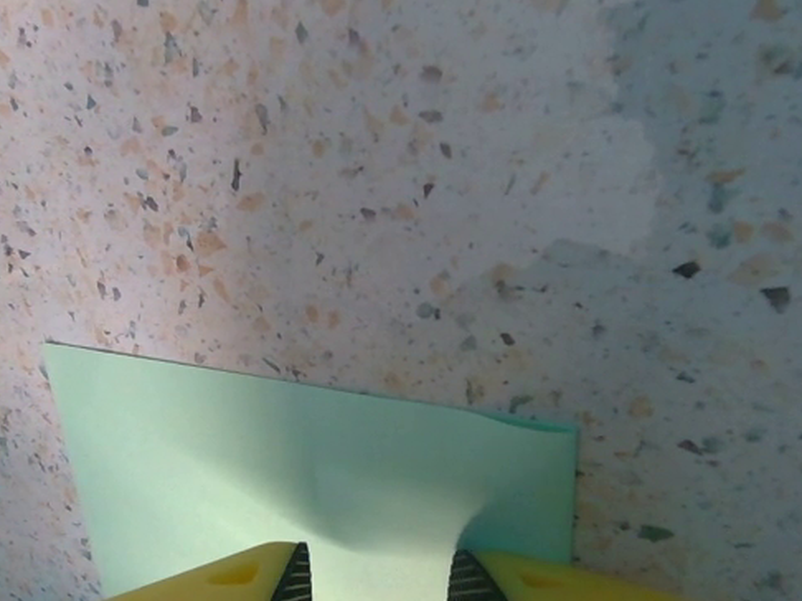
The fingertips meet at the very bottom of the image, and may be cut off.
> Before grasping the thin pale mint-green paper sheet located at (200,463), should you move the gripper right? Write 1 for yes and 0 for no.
0
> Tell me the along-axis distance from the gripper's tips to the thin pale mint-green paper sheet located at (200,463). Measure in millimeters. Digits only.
19
